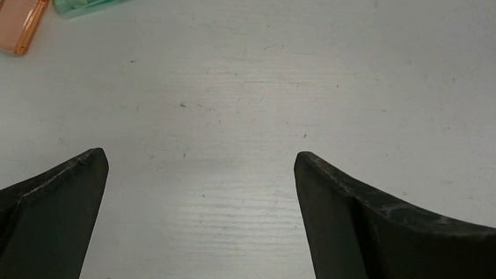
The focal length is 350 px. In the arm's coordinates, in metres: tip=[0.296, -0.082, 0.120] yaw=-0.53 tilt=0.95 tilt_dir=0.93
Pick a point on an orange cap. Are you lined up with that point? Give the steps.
Orange cap: pixel (13, 24)
Where the gripper would land if it went straight down: (184, 150)
Gap right in the picture ≈ -0.113 m
Gap up in the picture ≈ 0.083 m
Picture right, in the arm's axes = (cos(yaw), sin(yaw)) = (cos(-0.53), sin(-0.53)) = (0.863, -0.506)
Picture up, in the arm's axes = (-sin(yaw), cos(yaw)) = (0.506, 0.863)
Move = gap right · picture right + gap up · picture up = -0.113 · (0.863, -0.506) + 0.083 · (0.506, 0.863) = (-0.056, 0.129) m
New position = tip + move = (0.296, -0.082) + (-0.056, 0.129) = (0.240, 0.047) m
Distance to move = √((-0.056)² + 0.129²) = 0.141 m
Lined up (within 0.02 m)? 0.141 ≥ 0.02, so no
